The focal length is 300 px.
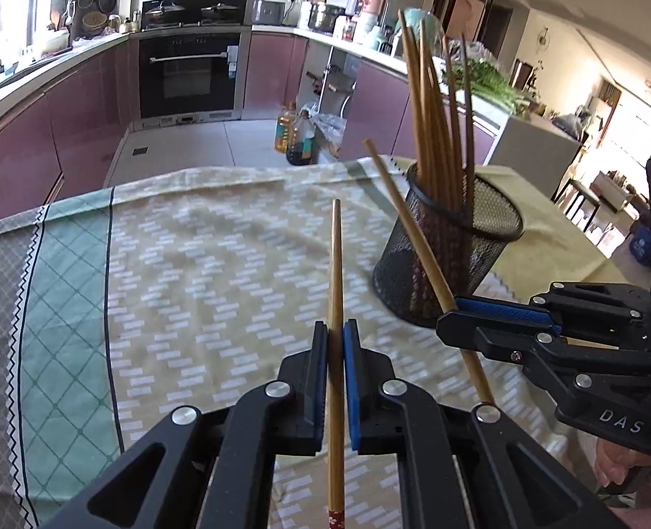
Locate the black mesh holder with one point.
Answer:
[394, 269]

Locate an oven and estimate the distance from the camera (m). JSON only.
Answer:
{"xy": [190, 76], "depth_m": 1.713}

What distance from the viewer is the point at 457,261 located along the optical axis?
17.2 cm

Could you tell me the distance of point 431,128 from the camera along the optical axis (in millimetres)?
188

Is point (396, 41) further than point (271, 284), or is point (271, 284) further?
point (396, 41)

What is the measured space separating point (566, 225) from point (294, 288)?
473 millimetres

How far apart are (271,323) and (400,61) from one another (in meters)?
1.091

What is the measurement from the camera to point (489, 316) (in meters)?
0.115

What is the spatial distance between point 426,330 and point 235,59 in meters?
2.280

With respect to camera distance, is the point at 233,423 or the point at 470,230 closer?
the point at 233,423

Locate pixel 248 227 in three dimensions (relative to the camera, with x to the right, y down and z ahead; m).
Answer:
(-0.065, -0.031, 0.249)

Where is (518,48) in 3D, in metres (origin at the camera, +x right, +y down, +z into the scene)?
(2.811, -3.134, 2.898)

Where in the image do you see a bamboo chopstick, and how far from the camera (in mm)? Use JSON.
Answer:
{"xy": [337, 269], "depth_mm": 145}

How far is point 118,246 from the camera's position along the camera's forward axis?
210 mm

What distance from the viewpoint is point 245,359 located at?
175 millimetres

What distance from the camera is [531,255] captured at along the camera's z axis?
31.0 cm

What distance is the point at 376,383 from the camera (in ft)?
0.279

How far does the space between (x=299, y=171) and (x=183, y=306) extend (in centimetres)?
20.6

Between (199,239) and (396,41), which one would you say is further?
(396,41)

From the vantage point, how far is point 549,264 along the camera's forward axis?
1.000ft
